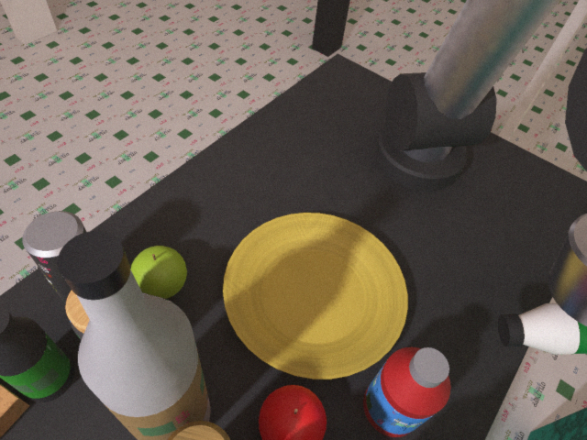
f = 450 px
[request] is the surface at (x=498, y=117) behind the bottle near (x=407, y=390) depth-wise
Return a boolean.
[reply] true
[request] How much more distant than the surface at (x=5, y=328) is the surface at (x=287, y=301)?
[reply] Roughly 7.2in.
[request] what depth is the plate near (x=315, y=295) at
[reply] I'd say 21.5in.
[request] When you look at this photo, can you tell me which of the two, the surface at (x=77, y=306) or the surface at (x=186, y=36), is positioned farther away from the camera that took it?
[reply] My answer is the surface at (x=186, y=36).
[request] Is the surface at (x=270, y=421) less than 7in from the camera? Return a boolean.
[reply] false
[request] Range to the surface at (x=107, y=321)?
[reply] Close to 9.5in.
